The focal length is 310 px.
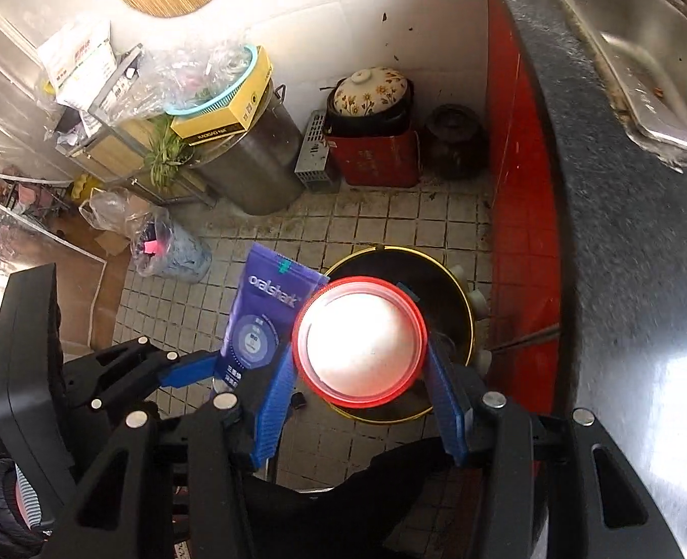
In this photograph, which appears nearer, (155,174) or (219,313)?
(155,174)

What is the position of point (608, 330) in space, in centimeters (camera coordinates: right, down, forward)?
(12.6, 2.6, 10.6)

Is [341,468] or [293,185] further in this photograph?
[293,185]

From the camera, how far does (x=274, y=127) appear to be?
891mm

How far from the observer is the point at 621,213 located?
0.116 meters

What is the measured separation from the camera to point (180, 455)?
0.213 ft

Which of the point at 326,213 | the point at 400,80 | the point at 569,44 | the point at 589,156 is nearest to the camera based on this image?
the point at 589,156

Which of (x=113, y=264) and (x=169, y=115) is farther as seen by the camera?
(x=113, y=264)

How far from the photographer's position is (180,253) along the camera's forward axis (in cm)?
102.2

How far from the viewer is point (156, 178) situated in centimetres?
84.5

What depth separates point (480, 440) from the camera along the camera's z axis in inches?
2.65

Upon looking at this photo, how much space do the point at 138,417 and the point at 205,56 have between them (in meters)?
0.944

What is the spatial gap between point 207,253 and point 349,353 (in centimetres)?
114.5

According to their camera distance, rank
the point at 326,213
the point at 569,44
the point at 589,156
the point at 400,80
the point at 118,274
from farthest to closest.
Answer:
the point at 118,274 > the point at 326,213 > the point at 400,80 > the point at 569,44 > the point at 589,156

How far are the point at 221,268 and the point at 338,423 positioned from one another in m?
0.687

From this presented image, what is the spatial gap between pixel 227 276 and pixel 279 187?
1.212ft

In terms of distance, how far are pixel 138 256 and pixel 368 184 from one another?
2.957 feet

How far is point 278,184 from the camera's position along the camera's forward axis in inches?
39.22

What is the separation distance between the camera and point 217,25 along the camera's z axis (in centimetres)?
65.3

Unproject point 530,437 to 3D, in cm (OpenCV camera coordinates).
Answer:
(4.6, 4.0, 6.0)

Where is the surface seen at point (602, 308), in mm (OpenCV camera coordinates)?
(125, 16, 111)

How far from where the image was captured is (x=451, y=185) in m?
0.862

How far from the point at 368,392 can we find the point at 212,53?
944 mm
